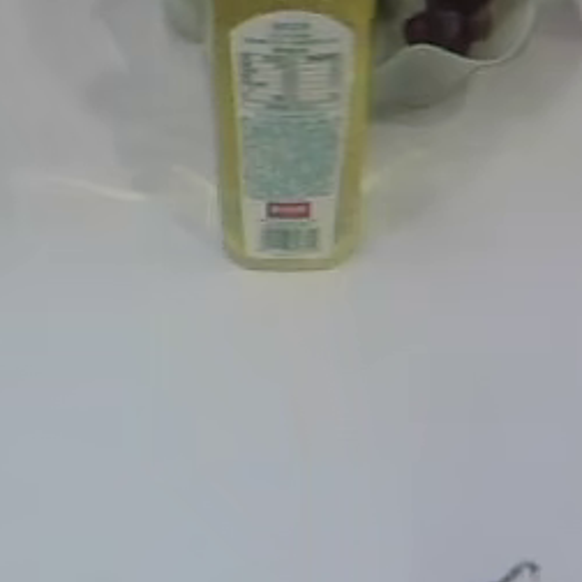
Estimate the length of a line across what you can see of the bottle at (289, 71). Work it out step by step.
Real size ~ 5.9 cm
Edge pixels: (211, 71), (370, 71)
Apparent size = 370 - 211 = 159 px
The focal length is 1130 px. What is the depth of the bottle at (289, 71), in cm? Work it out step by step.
Distance from the camera = focal length * real size / apparent size = 1130 * 5.9 / 159 = 41.9 cm
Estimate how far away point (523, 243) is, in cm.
50.5
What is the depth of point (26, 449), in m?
0.43
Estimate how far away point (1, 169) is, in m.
0.53
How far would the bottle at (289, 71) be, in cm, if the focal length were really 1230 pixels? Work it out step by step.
Distance from the camera = focal length * real size / apparent size = 1230 * 5.9 / 159 = 45.6 cm
